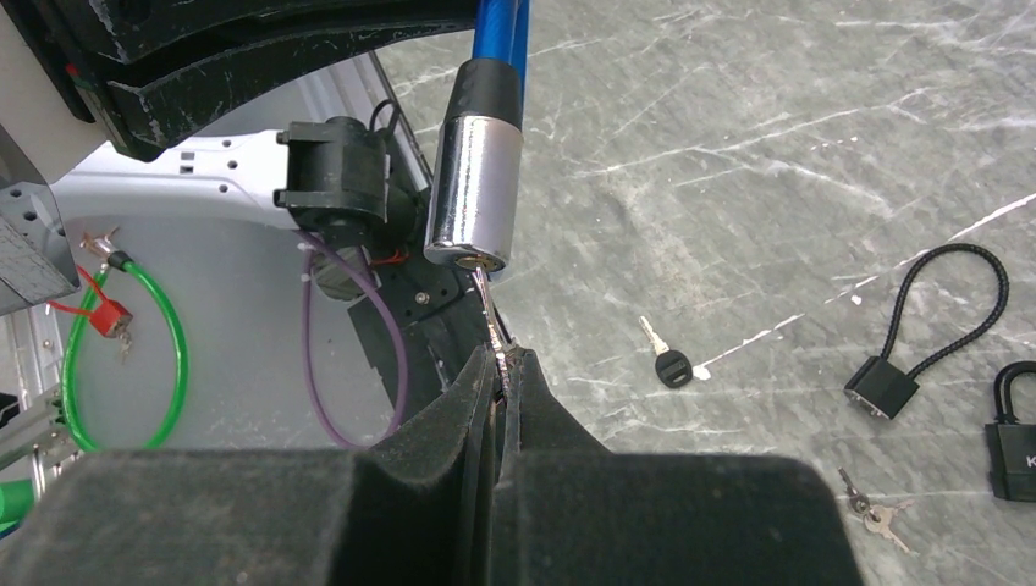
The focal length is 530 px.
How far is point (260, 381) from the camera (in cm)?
53.7
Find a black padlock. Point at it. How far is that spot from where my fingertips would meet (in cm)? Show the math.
Where the fingertips would meet: pixel (506, 357), depth ~ 14.9 cm
Black padlock: pixel (1008, 434), depth ~ 33.8 cm
Forward = object depth - fingertip depth = 33.8 - 14.9 = 18.9 cm
Right of the fingertips ~ 31.6 cm
Down from the fingertips ~ 7.4 cm
Distance = sqrt(forward**2 + right**2 + down**2) = sqrt(18.9**2 + 31.6**2 + 7.4**2) = 37.6 cm
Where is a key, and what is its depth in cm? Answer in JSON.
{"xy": [674, 372], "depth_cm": 42.0}
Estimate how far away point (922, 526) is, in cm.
36.0
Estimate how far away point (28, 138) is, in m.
0.14
